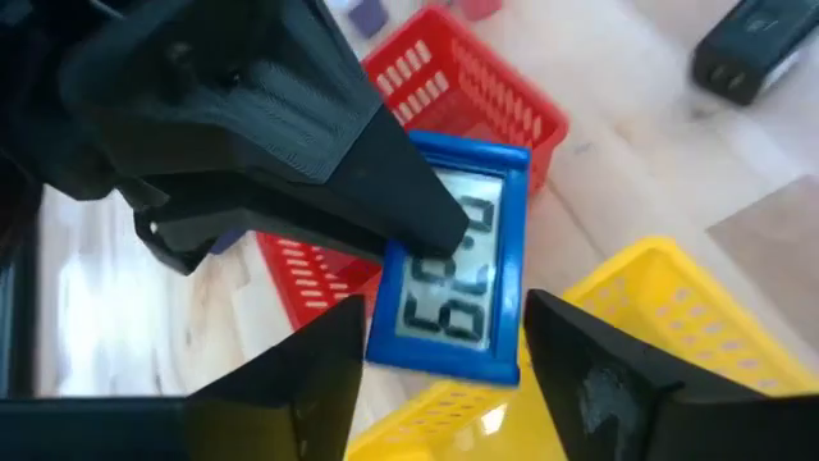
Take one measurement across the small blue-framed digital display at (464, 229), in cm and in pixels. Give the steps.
Actual size ≈ 6.3 cm
Opposite edges: (440, 376), (480, 141)
Apparent size = √((480 - 440)² + (376 - 141)²) = 238 px
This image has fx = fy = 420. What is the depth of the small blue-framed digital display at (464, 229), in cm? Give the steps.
Depth = focal length × actual size / apparent size = 420 × 6.3 / 238 = 11.1 cm
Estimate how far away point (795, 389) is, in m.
0.126
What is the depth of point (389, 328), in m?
0.097
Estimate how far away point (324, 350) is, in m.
0.072
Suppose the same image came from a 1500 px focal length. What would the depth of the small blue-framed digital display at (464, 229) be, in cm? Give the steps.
Depth = focal length × actual size / apparent size = 1500 × 6.3 / 238 = 39.7 cm
